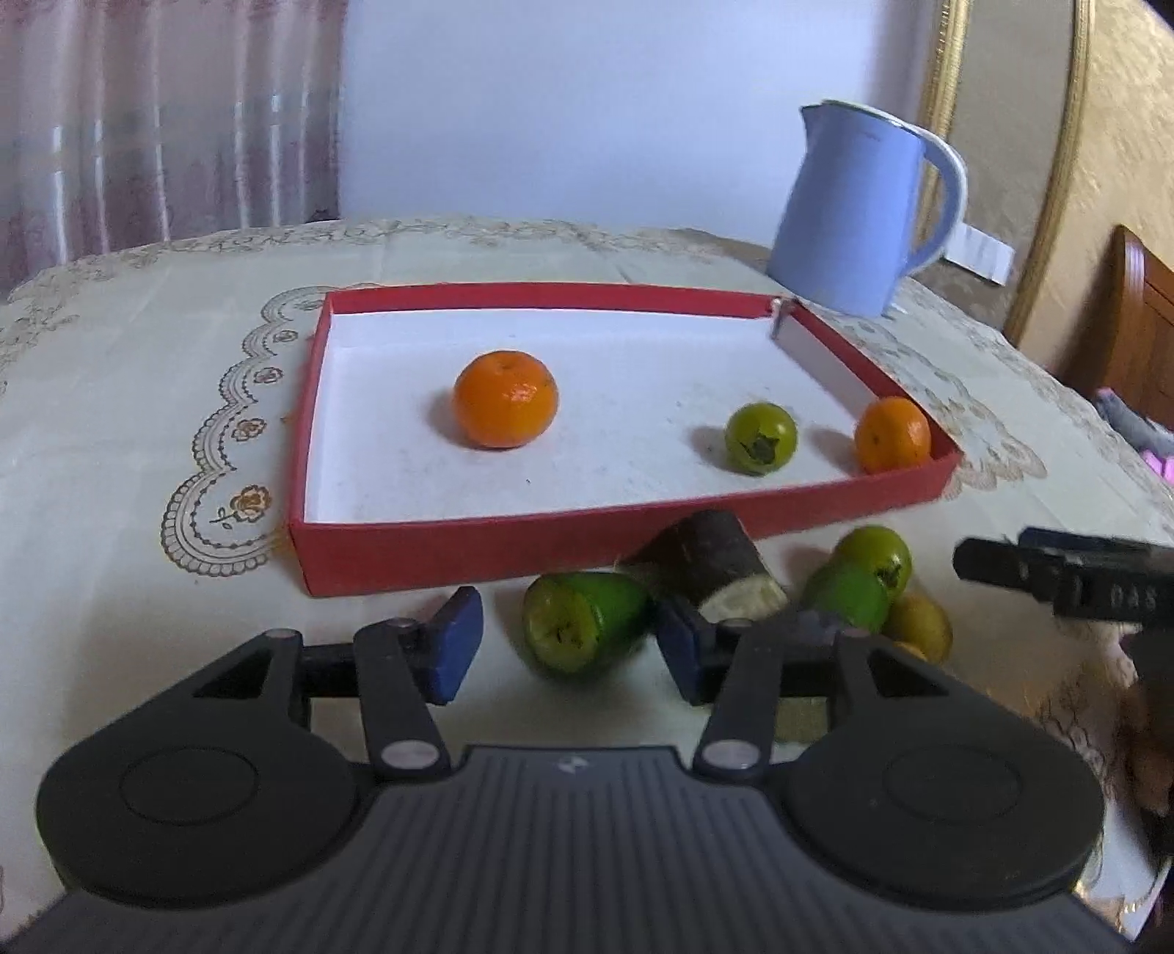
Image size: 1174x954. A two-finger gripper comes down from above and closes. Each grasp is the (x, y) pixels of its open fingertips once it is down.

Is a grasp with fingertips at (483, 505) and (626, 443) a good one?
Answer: No

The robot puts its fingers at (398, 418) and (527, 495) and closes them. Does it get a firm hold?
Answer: No

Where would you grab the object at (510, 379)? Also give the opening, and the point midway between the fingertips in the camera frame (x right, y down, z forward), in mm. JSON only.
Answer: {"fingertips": [[429, 420], [579, 433]], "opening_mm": 65, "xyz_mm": [-30, -17, 235]}

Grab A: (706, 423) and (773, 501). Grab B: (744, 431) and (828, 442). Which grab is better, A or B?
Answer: A

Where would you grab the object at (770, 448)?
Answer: [[700, 474], [799, 442]]

